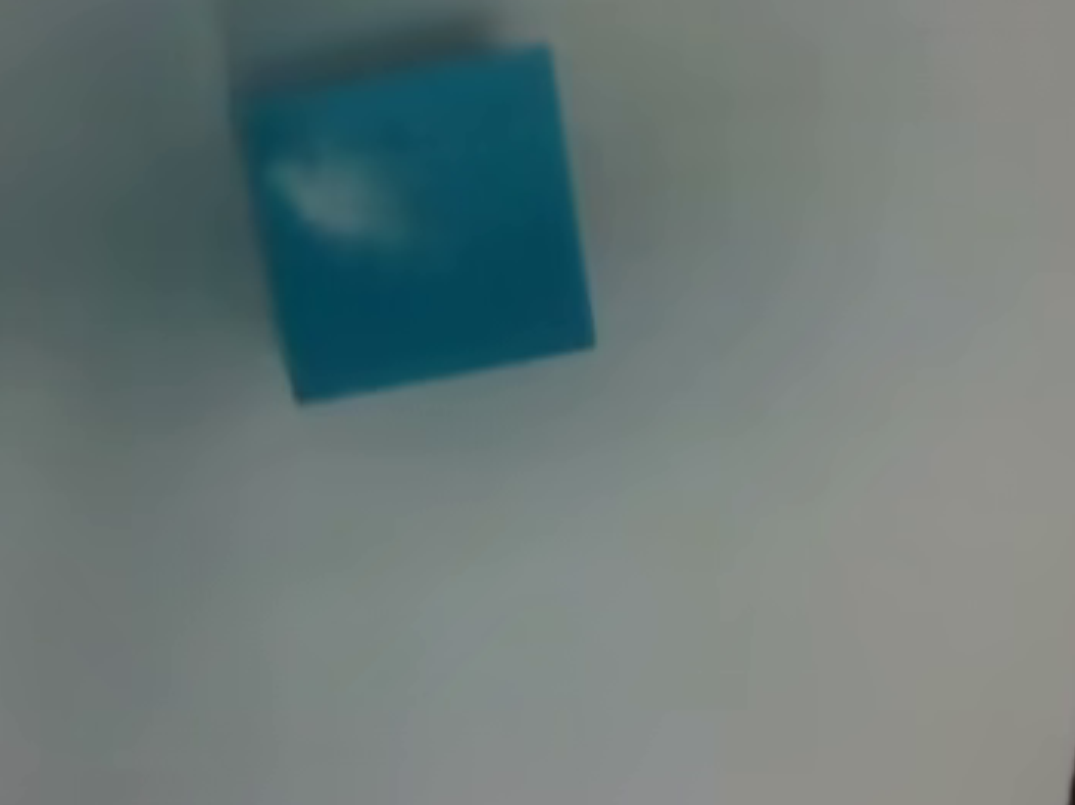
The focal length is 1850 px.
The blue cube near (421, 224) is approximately 41 mm in width.
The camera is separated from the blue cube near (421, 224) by 238 mm.
